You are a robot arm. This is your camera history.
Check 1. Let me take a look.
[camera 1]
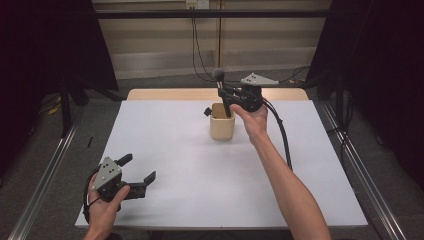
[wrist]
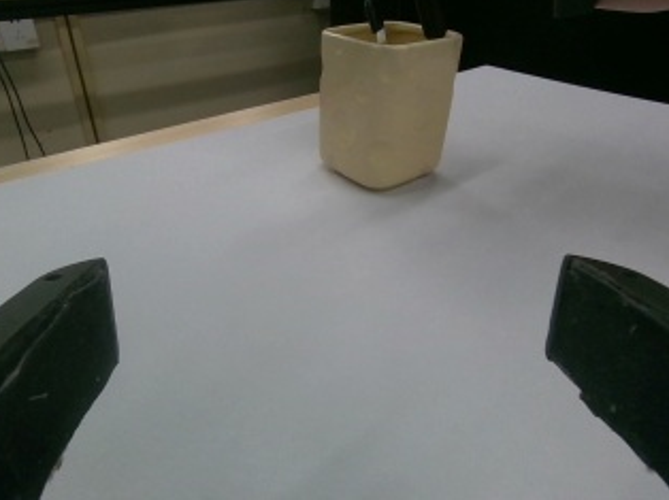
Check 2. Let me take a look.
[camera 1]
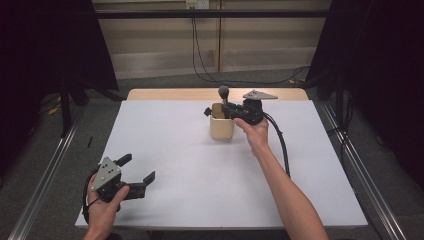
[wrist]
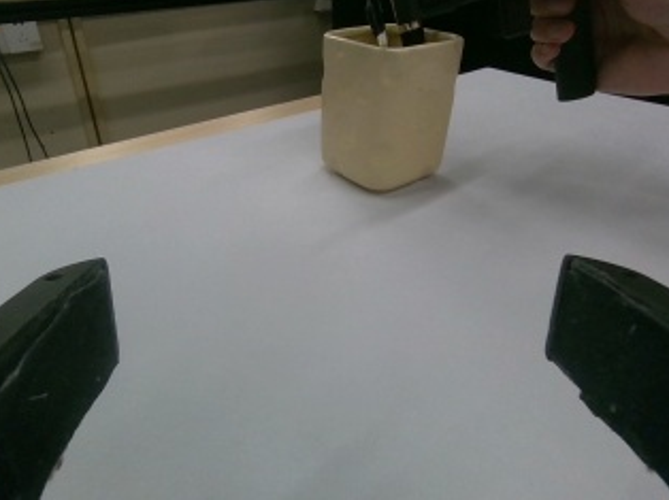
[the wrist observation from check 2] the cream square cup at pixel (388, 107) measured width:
3.8 inches
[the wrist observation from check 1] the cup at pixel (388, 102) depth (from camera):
12.4 inches
